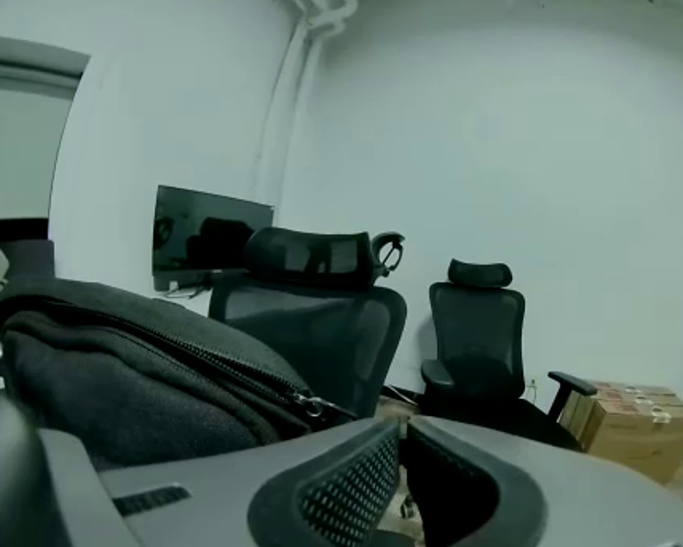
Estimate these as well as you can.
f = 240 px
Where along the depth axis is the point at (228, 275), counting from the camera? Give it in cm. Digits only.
71.4
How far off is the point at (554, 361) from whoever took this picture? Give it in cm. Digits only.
97.7
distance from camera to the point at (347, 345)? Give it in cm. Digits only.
52.4
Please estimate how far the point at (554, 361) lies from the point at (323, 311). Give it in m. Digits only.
1.369
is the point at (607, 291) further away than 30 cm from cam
yep
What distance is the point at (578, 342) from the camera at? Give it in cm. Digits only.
90.2
